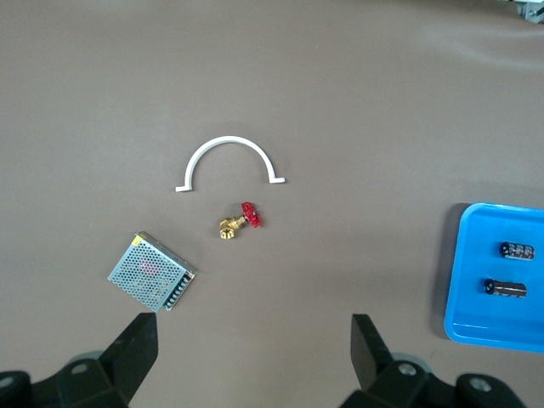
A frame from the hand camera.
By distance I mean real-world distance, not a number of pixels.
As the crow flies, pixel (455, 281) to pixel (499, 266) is 11 cm.
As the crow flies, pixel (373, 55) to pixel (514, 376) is 68 cm.
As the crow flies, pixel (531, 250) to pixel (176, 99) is 71 cm.
